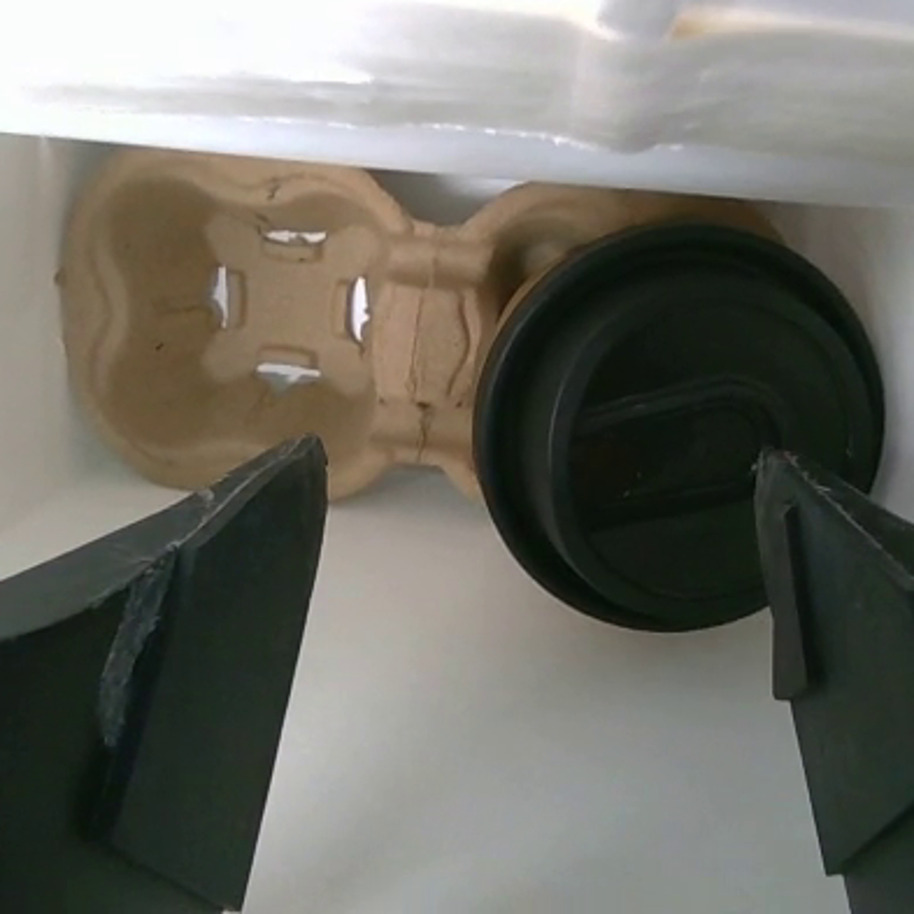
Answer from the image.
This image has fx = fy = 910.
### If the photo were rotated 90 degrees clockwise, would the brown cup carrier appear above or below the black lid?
above

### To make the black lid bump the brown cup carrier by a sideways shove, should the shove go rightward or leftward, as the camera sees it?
leftward

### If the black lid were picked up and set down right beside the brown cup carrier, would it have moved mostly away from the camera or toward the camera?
away from the camera

